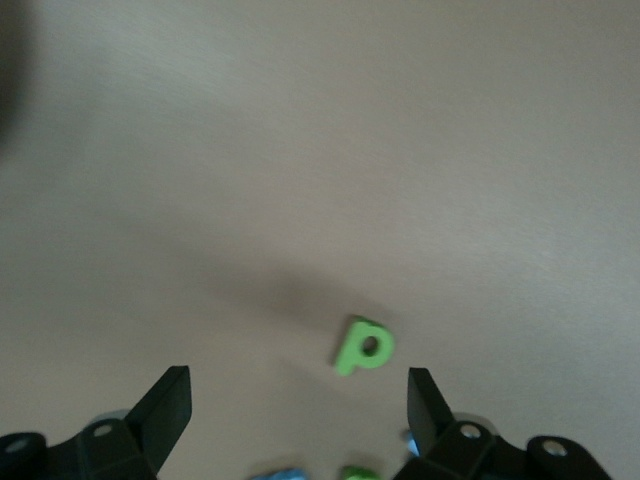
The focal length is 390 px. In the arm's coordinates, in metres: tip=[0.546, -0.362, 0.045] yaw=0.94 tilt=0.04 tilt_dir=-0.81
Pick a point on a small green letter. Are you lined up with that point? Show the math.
Small green letter: at (354, 354)
Spot straight below the gripper: (305, 346)
Gap right in the picture ≈ 0.026 m
Gap up in the picture ≈ -0.002 m
Picture right, in the arm's axes = (cos(yaw), sin(yaw)) = (cos(0.94), sin(0.94)) = (0.590, 0.808)
Picture up, in the arm's axes = (-sin(yaw), cos(yaw)) = (-0.808, 0.590)
Move = gap right * picture right + gap up * picture up = 0.026 * (0.590, 0.808) + (-0.002) * (-0.808, 0.590) = (0.017, 0.020) m
Goal = tip + move = (0.546, -0.362) + (0.017, 0.020) = (0.563, -0.342) m
Length of the move = sqrt(0.017^2 + 0.020^2) = 0.026 m
Lined up (within 0.02 m)? 0.026 >= 0.02, so no
